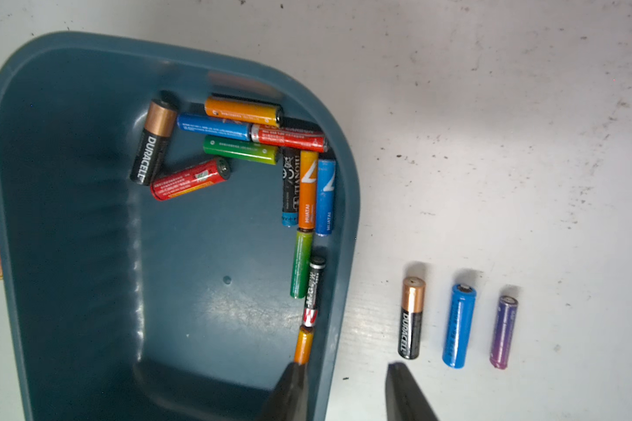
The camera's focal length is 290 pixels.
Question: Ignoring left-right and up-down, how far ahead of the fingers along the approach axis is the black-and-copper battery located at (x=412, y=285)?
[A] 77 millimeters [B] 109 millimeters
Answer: A

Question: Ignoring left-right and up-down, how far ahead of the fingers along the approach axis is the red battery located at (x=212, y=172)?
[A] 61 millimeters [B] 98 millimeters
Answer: B

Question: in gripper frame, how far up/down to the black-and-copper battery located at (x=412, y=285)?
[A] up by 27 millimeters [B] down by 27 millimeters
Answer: B

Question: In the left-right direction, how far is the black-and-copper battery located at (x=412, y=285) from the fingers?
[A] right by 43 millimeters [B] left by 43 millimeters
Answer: A

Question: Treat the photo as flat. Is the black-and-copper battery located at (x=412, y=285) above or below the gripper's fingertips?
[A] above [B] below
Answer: A

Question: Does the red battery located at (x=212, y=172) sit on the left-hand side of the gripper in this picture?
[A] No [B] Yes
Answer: B

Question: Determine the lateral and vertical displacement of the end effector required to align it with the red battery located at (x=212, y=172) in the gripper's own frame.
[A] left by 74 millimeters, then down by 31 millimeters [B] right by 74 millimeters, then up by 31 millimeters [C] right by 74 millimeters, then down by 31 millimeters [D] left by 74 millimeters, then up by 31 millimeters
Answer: D

